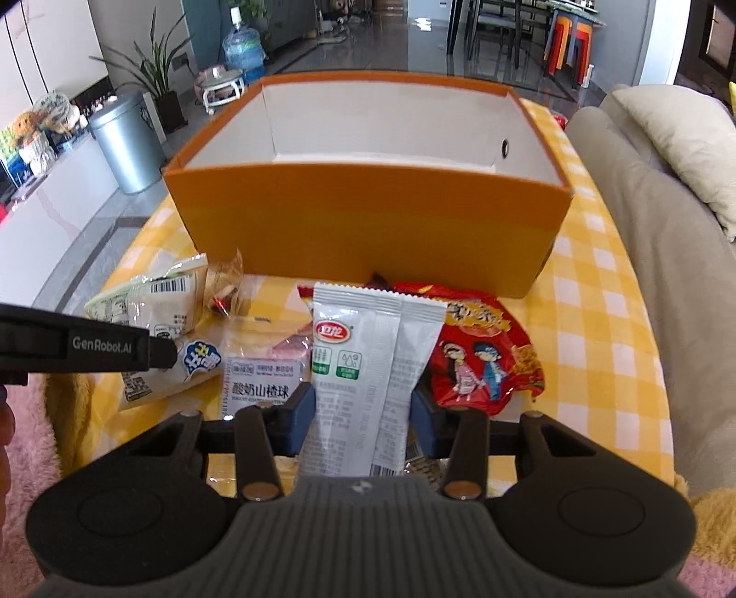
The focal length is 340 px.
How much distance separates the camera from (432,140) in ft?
1.238

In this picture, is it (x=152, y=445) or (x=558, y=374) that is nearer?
(x=152, y=445)

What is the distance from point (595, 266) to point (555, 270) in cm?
5.6

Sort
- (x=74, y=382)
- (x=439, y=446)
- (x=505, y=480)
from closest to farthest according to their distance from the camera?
1. (x=439, y=446)
2. (x=505, y=480)
3. (x=74, y=382)

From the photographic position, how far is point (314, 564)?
0.039m

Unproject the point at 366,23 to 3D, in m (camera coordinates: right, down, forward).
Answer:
(0.043, -3.650, 3.261)

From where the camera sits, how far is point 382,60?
80.82 inches

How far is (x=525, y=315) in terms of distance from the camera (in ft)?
0.866

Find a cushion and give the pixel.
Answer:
(667,138)

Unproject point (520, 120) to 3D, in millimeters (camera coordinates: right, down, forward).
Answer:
(156, -188, 278)

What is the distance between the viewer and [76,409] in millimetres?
212

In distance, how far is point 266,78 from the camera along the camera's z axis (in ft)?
1.081

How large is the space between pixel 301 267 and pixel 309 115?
218 millimetres

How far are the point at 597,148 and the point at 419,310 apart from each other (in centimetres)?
75.5

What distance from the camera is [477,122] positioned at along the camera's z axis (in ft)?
1.132

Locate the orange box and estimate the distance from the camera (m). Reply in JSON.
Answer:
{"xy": [368, 221], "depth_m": 0.233}

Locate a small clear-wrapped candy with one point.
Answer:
[225,285]

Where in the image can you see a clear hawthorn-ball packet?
[262,382]

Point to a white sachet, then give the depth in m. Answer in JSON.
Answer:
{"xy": [368, 368], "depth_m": 0.137}

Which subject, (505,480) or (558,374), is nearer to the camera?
(505,480)

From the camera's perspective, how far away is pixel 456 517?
0.048 meters

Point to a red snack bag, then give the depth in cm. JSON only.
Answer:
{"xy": [483, 359], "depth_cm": 19.8}

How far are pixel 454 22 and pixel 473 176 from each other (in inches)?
127.89
